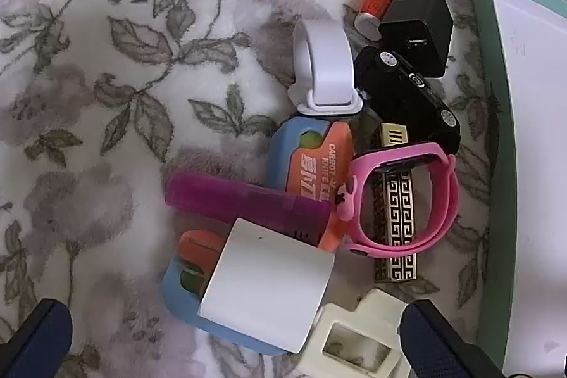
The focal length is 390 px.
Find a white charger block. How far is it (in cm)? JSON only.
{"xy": [268, 280], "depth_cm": 14.0}
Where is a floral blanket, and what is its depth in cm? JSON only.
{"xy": [47, 40], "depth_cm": 23.0}
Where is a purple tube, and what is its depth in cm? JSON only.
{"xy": [226, 200], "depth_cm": 17.7}
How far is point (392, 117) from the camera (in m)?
0.199
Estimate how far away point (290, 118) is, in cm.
19.0
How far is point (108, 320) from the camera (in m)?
0.182
